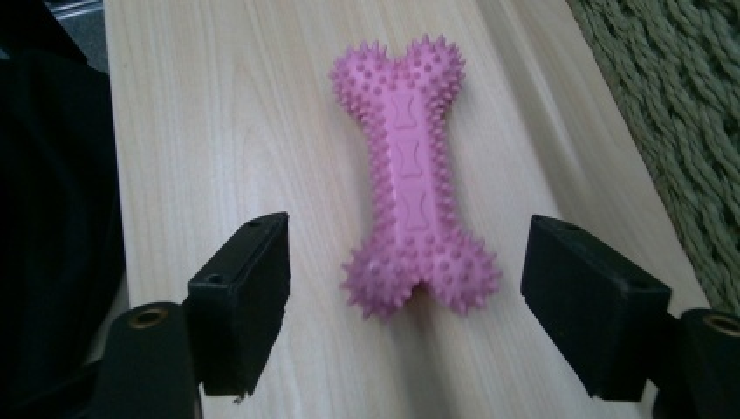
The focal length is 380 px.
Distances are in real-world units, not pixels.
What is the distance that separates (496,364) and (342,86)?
0.431 ft

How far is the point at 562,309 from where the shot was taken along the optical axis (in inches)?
3.27

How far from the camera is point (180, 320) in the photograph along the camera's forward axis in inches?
2.55

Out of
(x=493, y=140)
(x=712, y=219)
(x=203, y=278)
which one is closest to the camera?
(x=203, y=278)

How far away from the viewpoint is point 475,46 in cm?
19.2

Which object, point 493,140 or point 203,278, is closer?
point 203,278

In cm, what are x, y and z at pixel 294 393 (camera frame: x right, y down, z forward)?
(-3.1, 7.6, 15.5)

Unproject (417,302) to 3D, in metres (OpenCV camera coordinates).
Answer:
(0.021, 0.040, 0.161)

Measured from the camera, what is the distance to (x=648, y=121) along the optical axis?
0.525ft

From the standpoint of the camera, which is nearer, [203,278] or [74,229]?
[203,278]

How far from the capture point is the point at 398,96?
6.14 inches

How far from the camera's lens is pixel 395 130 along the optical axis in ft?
0.500

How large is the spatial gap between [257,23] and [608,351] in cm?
21.5

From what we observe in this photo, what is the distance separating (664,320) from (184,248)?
6.90 inches

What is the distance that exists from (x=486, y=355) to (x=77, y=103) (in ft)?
1.078

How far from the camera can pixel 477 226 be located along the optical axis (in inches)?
6.60

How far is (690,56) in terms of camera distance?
0.446 ft

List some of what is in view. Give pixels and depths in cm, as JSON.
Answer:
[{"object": "spiked pink rubber bone", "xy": [407, 175], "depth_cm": 14.6}]
